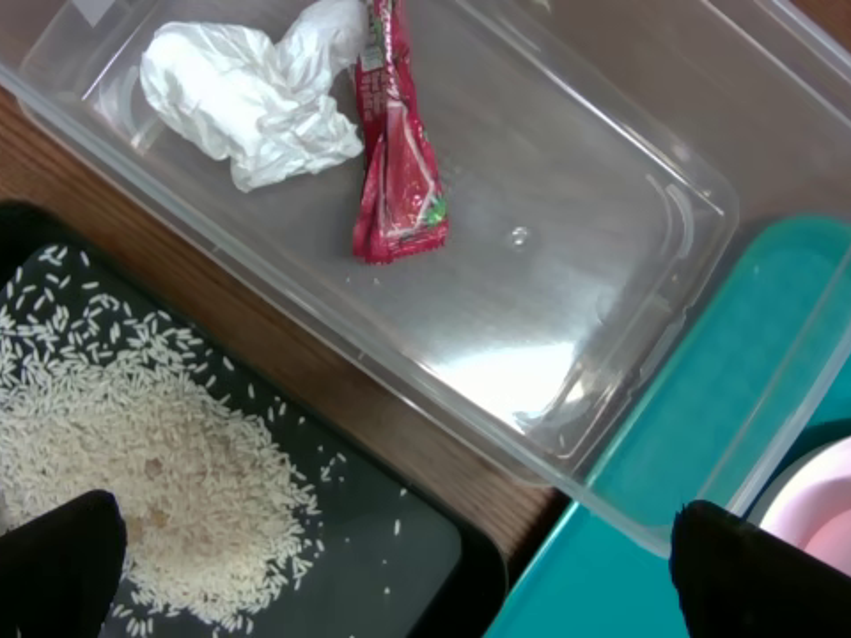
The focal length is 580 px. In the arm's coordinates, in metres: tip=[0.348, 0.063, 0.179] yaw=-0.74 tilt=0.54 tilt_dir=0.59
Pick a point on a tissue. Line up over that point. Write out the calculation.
Tissue: at (234, 87)
Going straight down, the gripper lands at: (343, 416)
Gap right in the picture ~ -0.046 m
Gap up in the picture ~ 0.130 m
Picture right, in the arm's axes = (cos(yaw), sin(yaw)) = (cos(-0.74), sin(-0.74)) = (0.738, -0.674)
Picture up, in the arm's axes = (-sin(yaw), cos(yaw)) = (0.674, 0.738)
Move = gap right * picture right + gap up * picture up = -0.046 * (0.738, -0.674) + 0.130 * (0.674, 0.738) = (0.054, 0.127) m
Target = tip + move = (0.348, 0.063) + (0.054, 0.127) = (0.402, 0.190) m
Length of the move = sqrt(0.054**2 + 0.127**2) = 0.138 m
Already lined up (within 0.02 m)? 0.138 >= 0.02, so no
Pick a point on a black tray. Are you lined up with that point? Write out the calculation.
Black tray: at (341, 608)
Going straight down, the gripper lands at: (343, 416)
Gap right in the picture ~ 0.000 m
Gap up in the picture ~ -0.091 m
Picture right, in the arm's axes = (cos(yaw), sin(yaw)) = (cos(-0.74), sin(-0.74)) = (0.738, -0.674)
Picture up, in the arm's axes = (-sin(yaw), cos(yaw)) = (0.674, 0.738)
Move = gap right * picture right + gap up * picture up = 0.000 * (0.738, -0.674) + (-0.091) * (0.674, 0.738) = (-0.061, -0.067) m
Target = tip + move = (0.348, 0.063) + (-0.061, -0.067) = (0.287, -0.004) m
Length of the move = sqrt((-0.061)**2 + (-0.067)**2) = 0.091 m
Lined up (within 0.02 m)? 0.091 >= 0.02, so no
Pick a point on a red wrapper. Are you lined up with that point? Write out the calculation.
Red wrapper: at (401, 224)
Going straight down, the gripper lands at: (343, 416)
Gap right in the picture ~ 0.023 m
Gap up in the picture ~ 0.087 m
Picture right, in the arm's axes = (cos(yaw), sin(yaw)) = (cos(-0.74), sin(-0.74)) = (0.738, -0.674)
Picture up, in the arm's axes = (-sin(yaw), cos(yaw)) = (0.674, 0.738)
Move = gap right * picture right + gap up * picture up = 0.023 * (0.738, -0.674) + 0.087 * (0.674, 0.738) = (0.076, 0.049) m
Target = tip + move = (0.348, 0.063) + (0.076, 0.049) = (0.424, 0.112) m
Length of the move = sqrt(0.076**2 + 0.049**2) = 0.090 m
Lined up (within 0.02 m)? 0.090 >= 0.02, so no
